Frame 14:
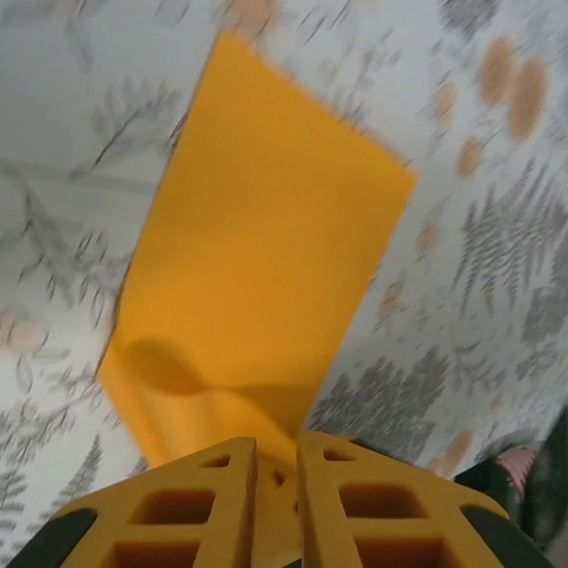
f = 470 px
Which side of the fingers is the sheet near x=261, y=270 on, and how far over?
0.5 cm left
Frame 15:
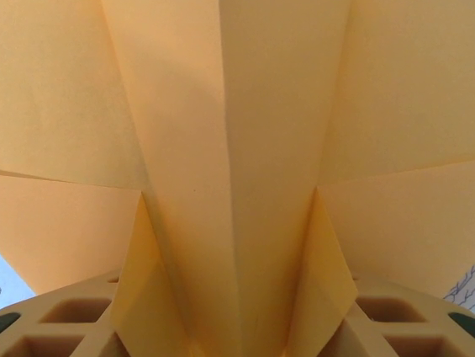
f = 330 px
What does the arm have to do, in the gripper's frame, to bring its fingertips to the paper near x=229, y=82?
0.1 cm left, 5.7 cm up and 0.9 cm back
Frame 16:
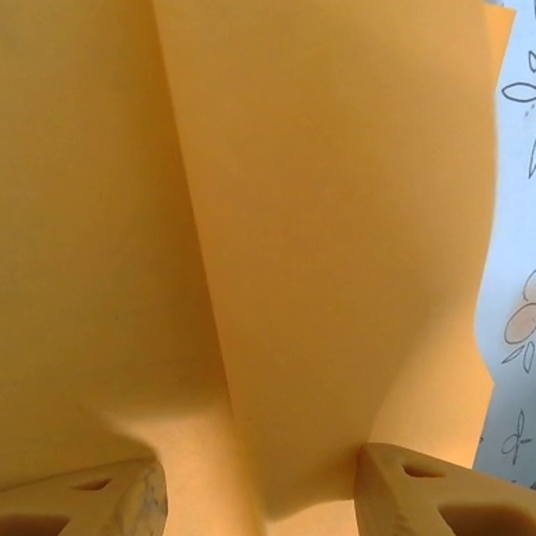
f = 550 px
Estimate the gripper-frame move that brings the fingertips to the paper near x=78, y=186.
2.2 cm left, 5.2 cm up and 0.4 cm back
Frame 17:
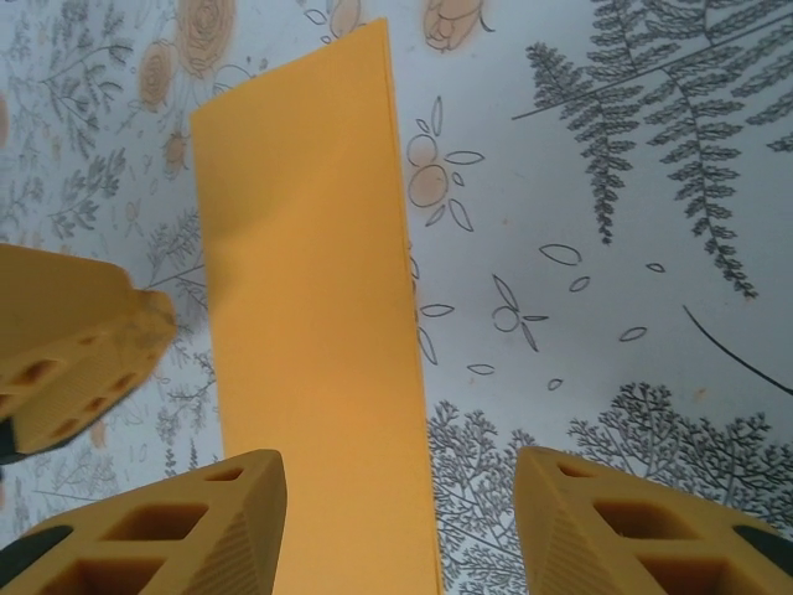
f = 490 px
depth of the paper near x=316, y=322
16.3 cm
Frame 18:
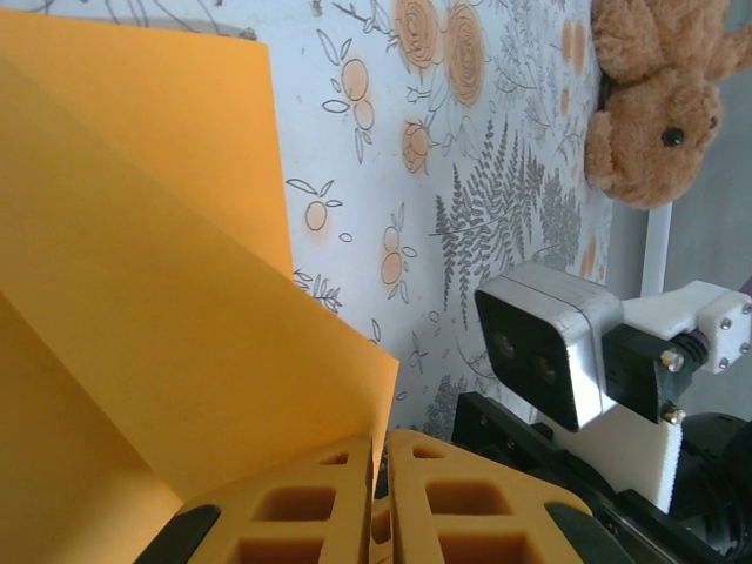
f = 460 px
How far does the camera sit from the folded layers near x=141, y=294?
6.6 cm
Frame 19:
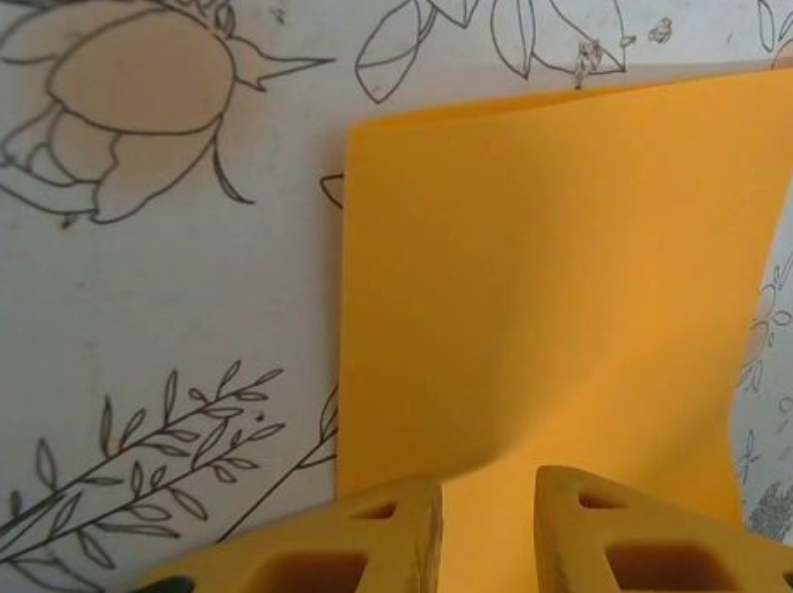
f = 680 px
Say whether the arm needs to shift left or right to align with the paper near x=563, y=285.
right
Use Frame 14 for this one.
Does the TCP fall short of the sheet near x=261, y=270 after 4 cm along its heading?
yes
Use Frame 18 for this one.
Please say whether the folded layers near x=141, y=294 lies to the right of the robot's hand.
no
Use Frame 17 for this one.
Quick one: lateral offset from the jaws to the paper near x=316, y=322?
2.8 cm left
